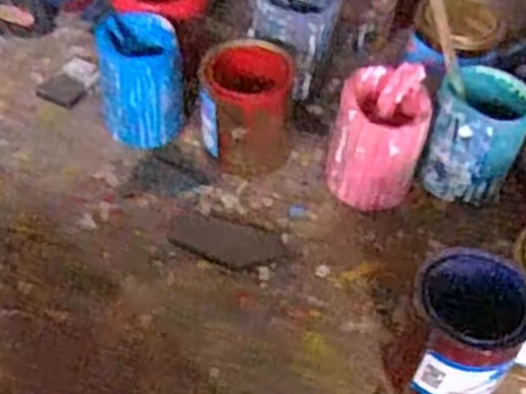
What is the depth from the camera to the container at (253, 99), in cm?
93.0
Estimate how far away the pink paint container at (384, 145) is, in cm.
87.2
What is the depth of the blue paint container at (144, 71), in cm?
95.4
